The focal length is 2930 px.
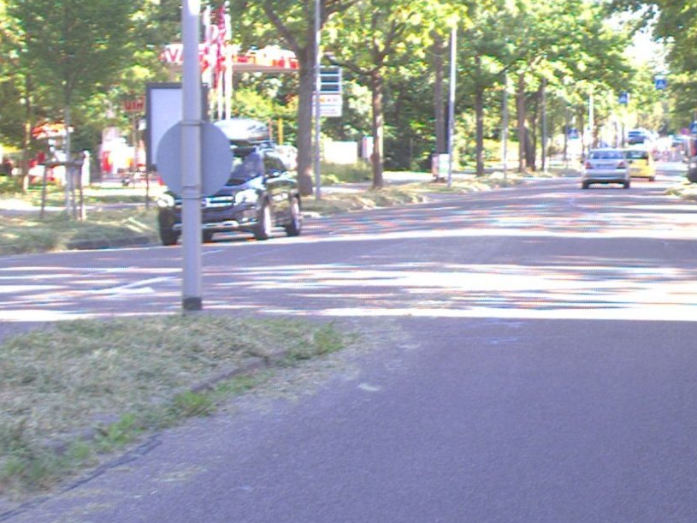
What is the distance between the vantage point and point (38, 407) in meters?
15.2

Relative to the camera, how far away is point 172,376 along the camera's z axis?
1729cm

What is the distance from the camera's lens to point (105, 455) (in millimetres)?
13786

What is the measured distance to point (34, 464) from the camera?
12969 millimetres

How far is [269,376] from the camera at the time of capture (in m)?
18.1

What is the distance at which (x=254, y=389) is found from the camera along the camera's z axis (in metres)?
17.4

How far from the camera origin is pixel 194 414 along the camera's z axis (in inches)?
614

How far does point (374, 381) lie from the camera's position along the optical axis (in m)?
18.1

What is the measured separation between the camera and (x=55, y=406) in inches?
598
